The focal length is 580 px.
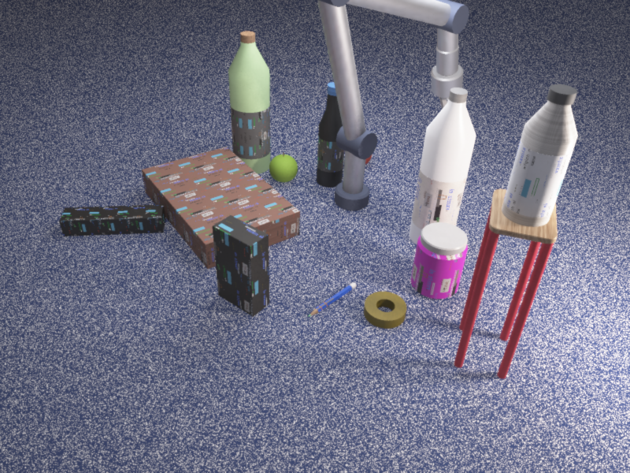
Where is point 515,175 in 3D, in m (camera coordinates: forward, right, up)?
(0.723, 0.251, 0.077)

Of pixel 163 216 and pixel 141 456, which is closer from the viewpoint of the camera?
pixel 141 456

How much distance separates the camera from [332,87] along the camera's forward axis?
3.890 ft

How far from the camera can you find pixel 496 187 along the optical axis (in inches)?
52.63

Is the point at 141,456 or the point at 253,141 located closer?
the point at 141,456

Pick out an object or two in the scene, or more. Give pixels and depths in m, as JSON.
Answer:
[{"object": "box", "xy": [217, 197], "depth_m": 1.154}, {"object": "jar", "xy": [439, 260], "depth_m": 0.965}, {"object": "bottle", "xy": [327, 143], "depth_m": 1.245}]

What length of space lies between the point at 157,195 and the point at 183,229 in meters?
0.12

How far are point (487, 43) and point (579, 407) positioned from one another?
5.442ft

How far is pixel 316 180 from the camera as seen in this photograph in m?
1.32

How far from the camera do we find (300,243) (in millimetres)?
1138

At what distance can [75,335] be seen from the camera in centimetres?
92.4

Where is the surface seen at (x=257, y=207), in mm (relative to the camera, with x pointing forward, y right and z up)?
(1130, -112, 56)

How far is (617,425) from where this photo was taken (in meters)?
0.82

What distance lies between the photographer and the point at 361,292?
3.384 feet

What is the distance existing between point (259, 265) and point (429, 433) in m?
0.36

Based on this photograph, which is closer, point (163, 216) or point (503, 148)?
point (163, 216)

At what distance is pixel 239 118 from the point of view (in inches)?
49.78

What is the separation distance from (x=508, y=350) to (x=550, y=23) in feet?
6.58
